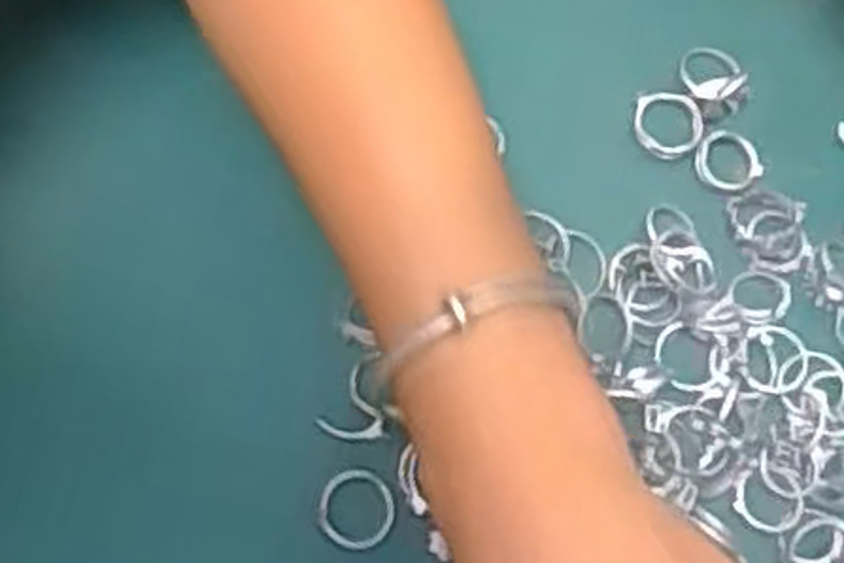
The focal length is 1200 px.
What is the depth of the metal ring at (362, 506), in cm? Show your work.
Opposite edges: (357, 468), (357, 553)
Actual size ≈ 2.5 cm
Size in the image = 553 - 468 = 85 px
Depth = focal length × actual size / size in the image = 1200 × 2.5 / 85 = 35.3 cm
